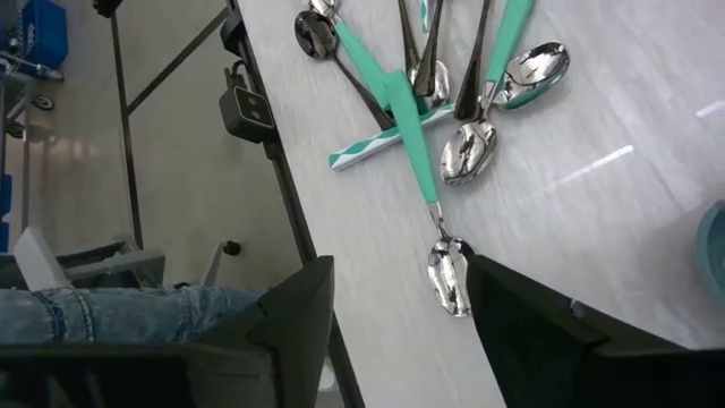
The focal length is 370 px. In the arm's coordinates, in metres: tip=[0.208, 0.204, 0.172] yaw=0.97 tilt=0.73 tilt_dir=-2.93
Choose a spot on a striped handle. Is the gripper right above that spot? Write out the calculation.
Striped handle: at (368, 146)
Where the gripper would land: (516, 258)
Gap right in the image ≈ -0.114 m
Gap up in the image ≈ 0.094 m
Image right, in the arm's axes = (cos(yaw), sin(yaw)) = (cos(0.97), sin(0.97)) = (0.565, 0.825)
Image up, in the arm's axes = (-sin(yaw), cos(yaw)) = (-0.825, 0.565)
Move = gap right × image right + gap up × image up = -0.114 × (0.565, 0.825) + 0.094 × (-0.825, 0.565) = (-0.142, -0.041) m
Goal = tip + move = (0.208, 0.204) + (-0.142, -0.041) = (0.066, 0.163) m
Distance to move = √((-0.142)² + (-0.041)²) = 0.148 m
Lined up (within 0.02 m)? 0.148 ≥ 0.02, so no
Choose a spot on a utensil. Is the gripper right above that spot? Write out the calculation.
Utensil: at (315, 34)
Where the gripper would land: (516, 258)
Gap right in the image ≈ -0.175 m
Gap up in the image ≈ 0.216 m
Image right, in the arm's axes = (cos(yaw), sin(yaw)) = (cos(0.97), sin(0.97)) = (0.565, 0.825)
Image up, in the arm's axes = (-sin(yaw), cos(yaw)) = (-0.825, 0.565)
Move = gap right × image right + gap up × image up = -0.175 × (0.565, 0.825) + 0.216 × (-0.825, 0.565) = (-0.277, -0.022) m
Goal = tip + move = (0.208, 0.204) + (-0.277, -0.022) = (-0.069, 0.182) m
Distance to move = √((-0.277)² + (-0.022)²) = 0.278 m
Lined up (within 0.02 m)? 0.278 ≥ 0.02, so no
